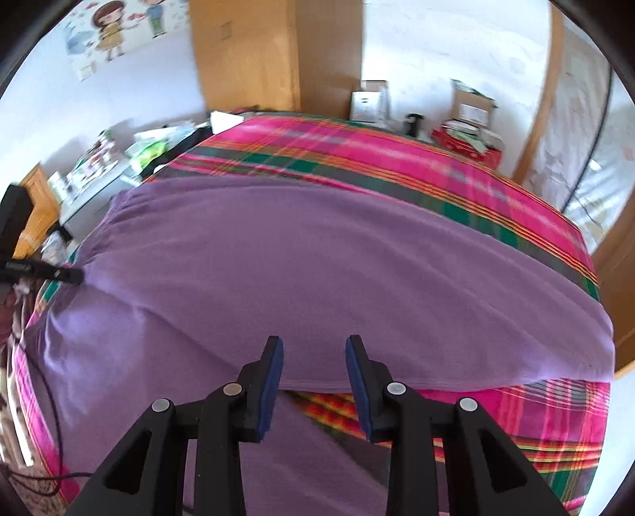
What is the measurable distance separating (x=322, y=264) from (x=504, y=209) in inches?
11.25

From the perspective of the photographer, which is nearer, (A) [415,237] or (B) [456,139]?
(A) [415,237]

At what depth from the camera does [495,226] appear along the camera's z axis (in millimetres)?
238

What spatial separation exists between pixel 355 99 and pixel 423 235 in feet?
4.073

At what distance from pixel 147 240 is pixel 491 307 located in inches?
13.31

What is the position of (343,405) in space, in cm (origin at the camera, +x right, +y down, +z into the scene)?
(1.8, 8.0, 13.9)

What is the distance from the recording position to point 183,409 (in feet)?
0.223

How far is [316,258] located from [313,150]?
0.734ft

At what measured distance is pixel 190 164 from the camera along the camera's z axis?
0.334 metres

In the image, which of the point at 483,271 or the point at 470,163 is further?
the point at 470,163

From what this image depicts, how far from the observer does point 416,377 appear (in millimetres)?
141

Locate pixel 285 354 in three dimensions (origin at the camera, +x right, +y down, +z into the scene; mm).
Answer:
(-19, 49, 151)

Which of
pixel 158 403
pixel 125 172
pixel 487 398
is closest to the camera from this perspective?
pixel 158 403

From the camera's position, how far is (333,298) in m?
0.176

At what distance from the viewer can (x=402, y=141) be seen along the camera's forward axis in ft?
1.192

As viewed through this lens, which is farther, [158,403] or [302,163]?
[302,163]

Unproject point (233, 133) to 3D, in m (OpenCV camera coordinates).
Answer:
(-0.160, -0.284, 0.397)

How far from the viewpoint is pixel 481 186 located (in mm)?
289

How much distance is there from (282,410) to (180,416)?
0.275 ft

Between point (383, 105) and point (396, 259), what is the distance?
4.158 ft

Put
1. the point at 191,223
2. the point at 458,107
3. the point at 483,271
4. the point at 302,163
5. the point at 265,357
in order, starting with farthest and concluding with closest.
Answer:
the point at 458,107
the point at 302,163
the point at 191,223
the point at 483,271
the point at 265,357

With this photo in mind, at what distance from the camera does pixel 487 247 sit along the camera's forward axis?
0.671ft

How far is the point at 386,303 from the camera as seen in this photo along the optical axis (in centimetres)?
17.3
